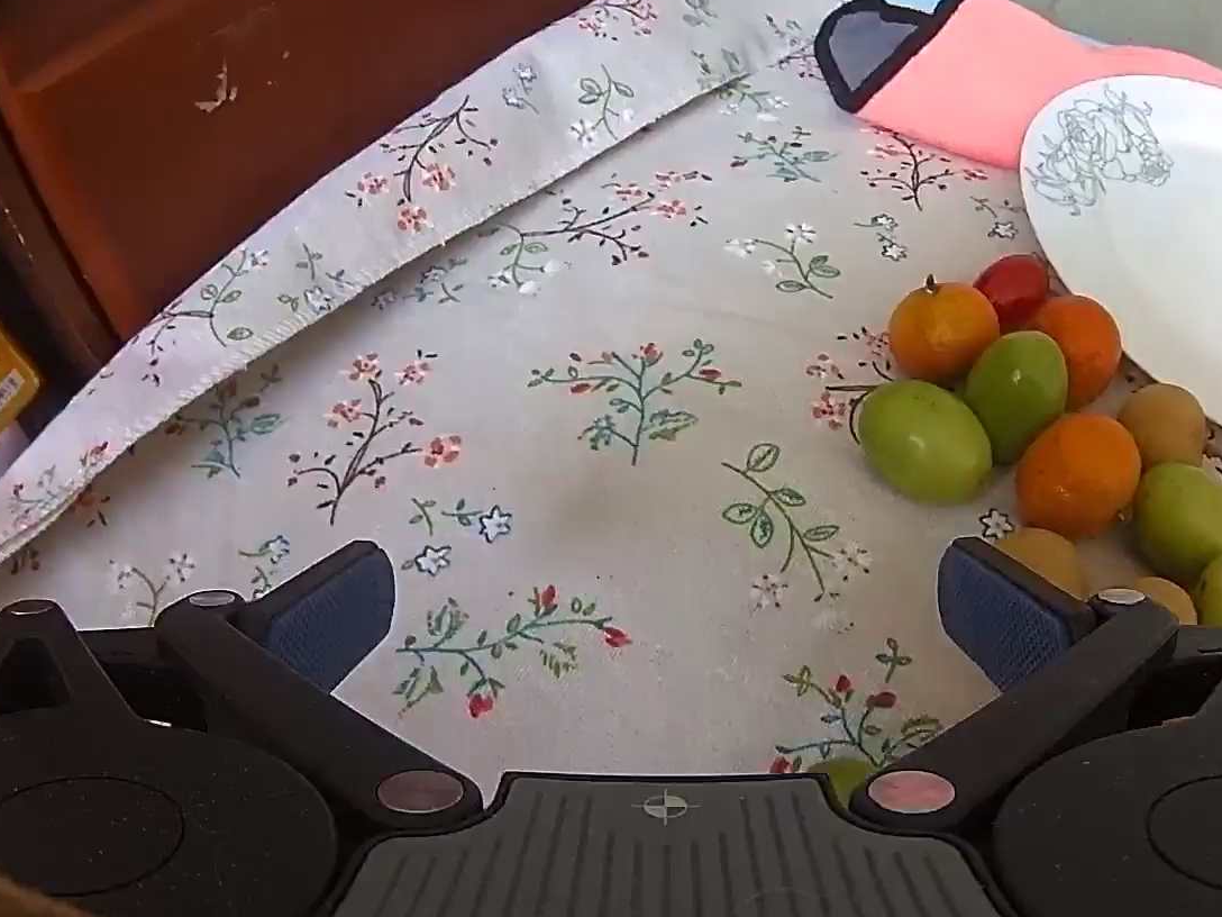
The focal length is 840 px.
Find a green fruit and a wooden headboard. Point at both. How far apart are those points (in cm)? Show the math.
Green fruit: at (926, 443), depth ≈ 19.6 cm
Wooden headboard: at (158, 11), depth ≈ 19.2 cm
Difference in the image plane ≈ 23.8 cm
Depth difference = 19.6 − 19.2 = 0.4 cm
Straight-line distance = √(difference in the image plane² + depth difference²) = √(23.8² + 0.4²) = 23.8 cm
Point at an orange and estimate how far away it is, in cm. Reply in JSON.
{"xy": [1082, 469], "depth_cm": 18.2}
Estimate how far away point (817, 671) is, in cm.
17.8
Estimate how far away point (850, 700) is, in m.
0.173
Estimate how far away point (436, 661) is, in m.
0.182
